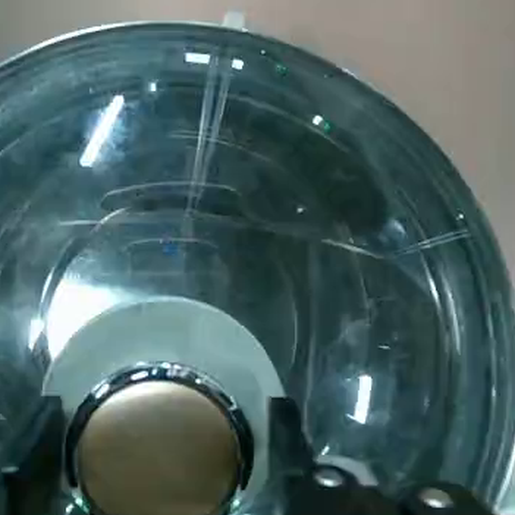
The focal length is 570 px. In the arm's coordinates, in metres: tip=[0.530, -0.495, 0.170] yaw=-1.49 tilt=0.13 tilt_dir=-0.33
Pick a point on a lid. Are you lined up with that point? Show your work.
Lid: at (219, 286)
Spot straight below the gripper: (167, 424)
Gap right in the picture ≈ 0.019 m
Gap up in the picture ≈ 0.033 m
Picture right, in the arm's axes = (cos(yaw), sin(yaw)) = (cos(-1.49), sin(-1.49)) = (0.081, -0.997)
Picture up, in the arm's axes = (-sin(yaw), cos(yaw)) = (0.997, 0.081)
Move = gap right * picture right + gap up * picture up = 0.019 * (0.081, -0.997) + 0.033 * (0.997, 0.081) = (0.034, -0.016) m
Goal = tip + move = (0.530, -0.495) + (0.034, -0.016) = (0.564, -0.511) m
Length of the move = sqrt(0.034^2 + (-0.016)^2) = 0.038 m
Lined up (within 0.02 m)? 0.038 >= 0.02, so no
